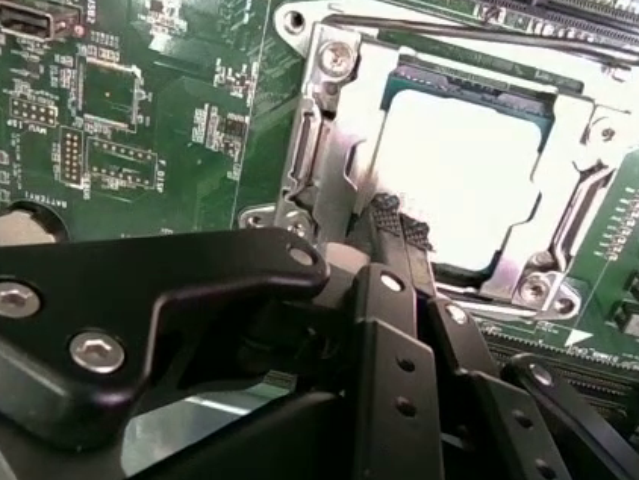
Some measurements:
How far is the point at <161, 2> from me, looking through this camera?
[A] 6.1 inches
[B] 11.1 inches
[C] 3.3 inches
[A]
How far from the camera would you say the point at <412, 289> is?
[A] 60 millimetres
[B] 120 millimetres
[B]
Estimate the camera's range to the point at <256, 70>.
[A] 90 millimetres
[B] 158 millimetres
[B]
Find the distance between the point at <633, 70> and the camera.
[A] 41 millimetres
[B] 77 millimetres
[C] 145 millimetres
[C]
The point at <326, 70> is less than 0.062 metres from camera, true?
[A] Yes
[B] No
[B]
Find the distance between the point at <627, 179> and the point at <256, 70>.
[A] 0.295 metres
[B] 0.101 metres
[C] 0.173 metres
[B]
